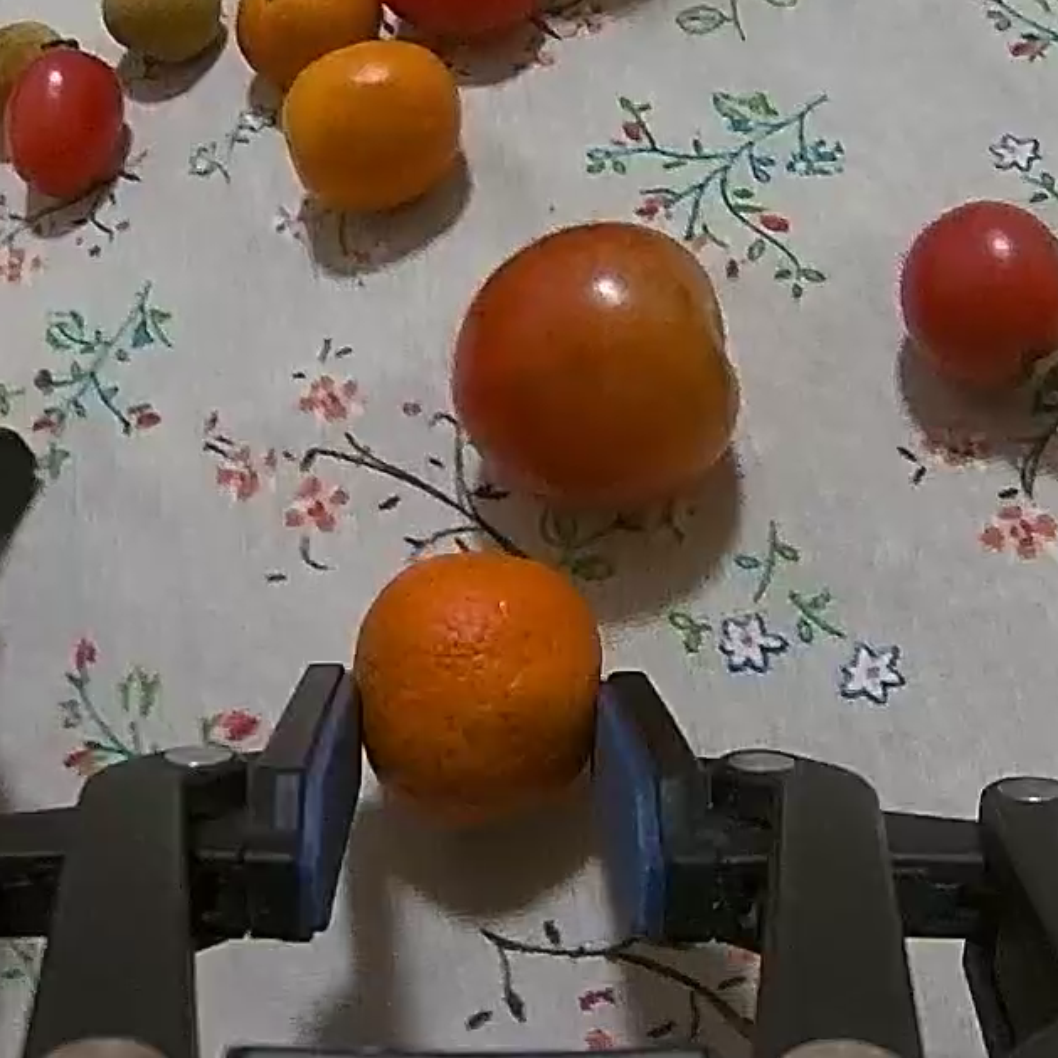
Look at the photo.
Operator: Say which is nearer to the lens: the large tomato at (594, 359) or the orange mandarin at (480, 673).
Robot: the orange mandarin
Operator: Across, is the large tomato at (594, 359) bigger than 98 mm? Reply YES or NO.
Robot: NO
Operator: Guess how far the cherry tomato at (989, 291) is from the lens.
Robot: Estimated at 6.8 in.
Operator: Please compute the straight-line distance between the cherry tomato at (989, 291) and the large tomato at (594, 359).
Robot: approx 2.4 in
